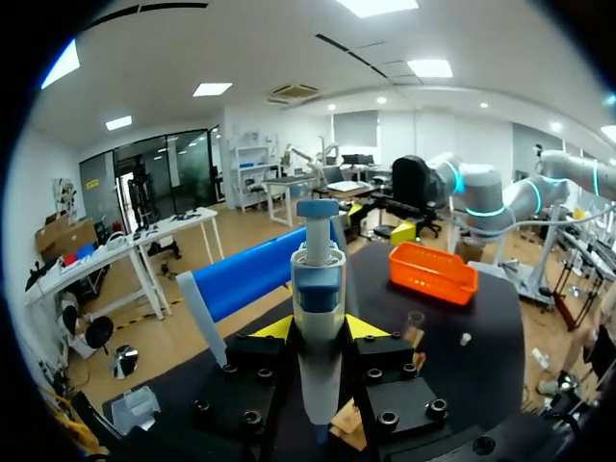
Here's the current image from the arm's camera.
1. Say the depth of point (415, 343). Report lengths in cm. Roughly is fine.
about 31 cm
